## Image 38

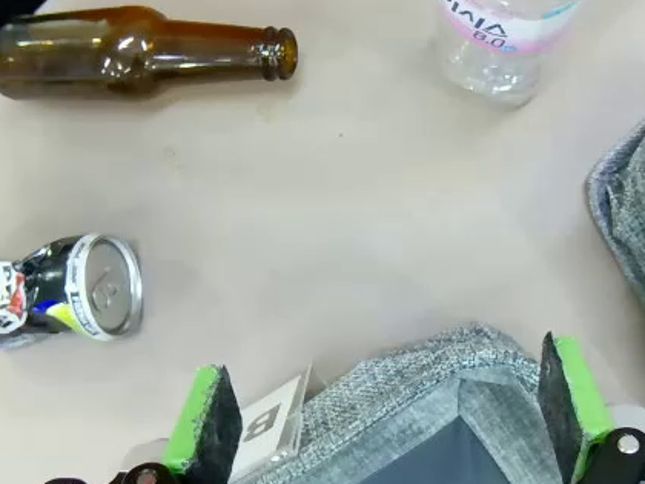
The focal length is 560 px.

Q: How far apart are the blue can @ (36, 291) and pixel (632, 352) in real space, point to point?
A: Best guess: 29.0 cm.
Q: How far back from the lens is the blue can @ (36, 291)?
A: 25.1 cm from the camera.
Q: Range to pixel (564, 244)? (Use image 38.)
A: 24.5 cm, roughly.
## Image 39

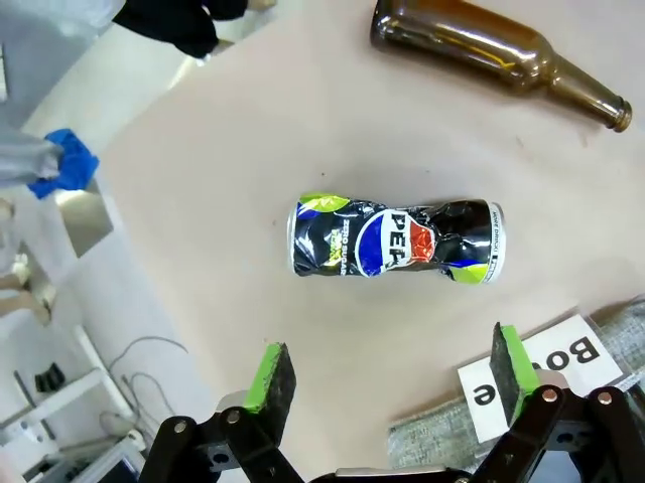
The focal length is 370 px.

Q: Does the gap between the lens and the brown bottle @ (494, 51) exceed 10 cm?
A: yes
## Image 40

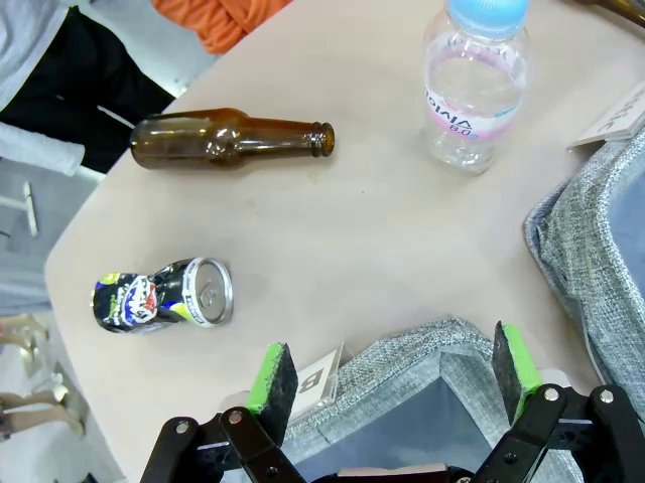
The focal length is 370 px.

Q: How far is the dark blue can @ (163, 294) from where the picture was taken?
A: 26.1 cm from the camera.
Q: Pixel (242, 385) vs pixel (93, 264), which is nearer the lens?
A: Pixel (242, 385) is in front.
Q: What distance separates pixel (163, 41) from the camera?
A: I'd say 153.1 cm.
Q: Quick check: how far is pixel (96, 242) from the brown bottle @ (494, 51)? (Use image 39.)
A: That's roughly 152.9 cm.
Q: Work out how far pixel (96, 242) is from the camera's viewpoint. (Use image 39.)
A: Looks like 130.6 cm.
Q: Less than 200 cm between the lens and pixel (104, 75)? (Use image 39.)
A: yes
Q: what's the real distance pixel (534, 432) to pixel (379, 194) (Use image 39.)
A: Straight line: 19.8 cm.
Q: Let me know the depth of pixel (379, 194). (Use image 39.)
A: The camera is 25.3 cm from pixel (379, 194).
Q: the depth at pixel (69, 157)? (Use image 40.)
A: Looks like 69.8 cm.
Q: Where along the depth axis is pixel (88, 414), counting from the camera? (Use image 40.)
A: 137.6 cm from the camera.
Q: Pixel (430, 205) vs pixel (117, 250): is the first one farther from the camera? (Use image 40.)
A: no
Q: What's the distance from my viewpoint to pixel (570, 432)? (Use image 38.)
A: 10.8 cm, roughly.
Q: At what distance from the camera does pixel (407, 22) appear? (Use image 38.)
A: Somewhere near 27.5 cm.
